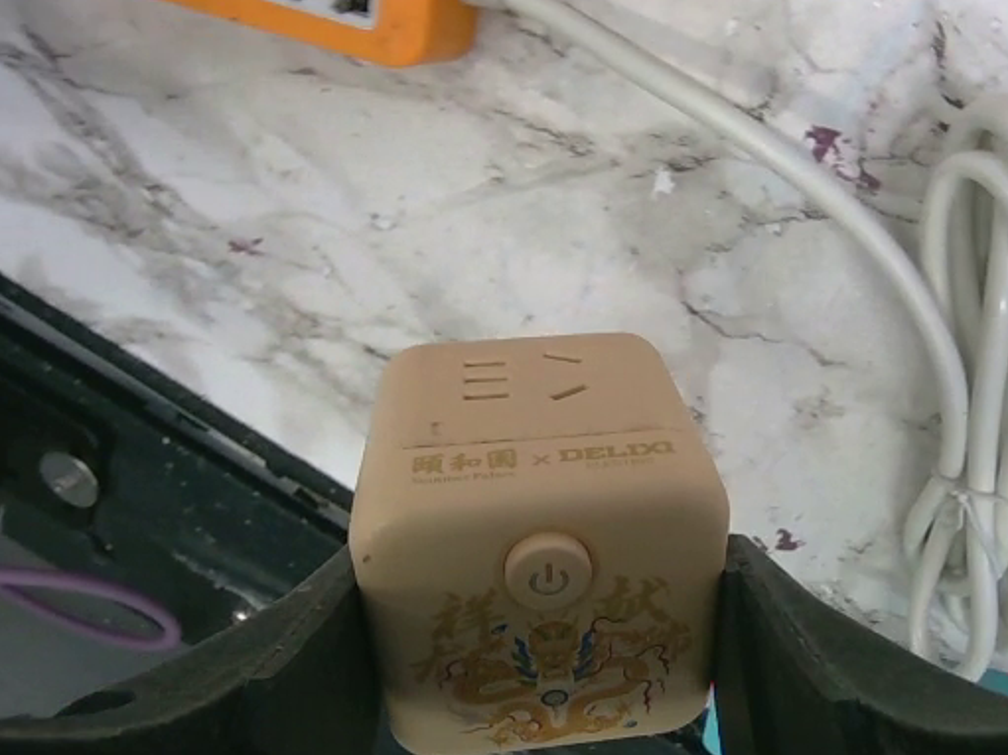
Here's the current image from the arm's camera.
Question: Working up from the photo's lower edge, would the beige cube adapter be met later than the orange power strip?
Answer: no

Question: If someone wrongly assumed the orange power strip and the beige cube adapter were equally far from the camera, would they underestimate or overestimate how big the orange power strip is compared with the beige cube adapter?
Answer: underestimate

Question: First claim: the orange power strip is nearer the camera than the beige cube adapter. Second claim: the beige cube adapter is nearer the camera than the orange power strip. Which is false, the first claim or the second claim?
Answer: the first claim

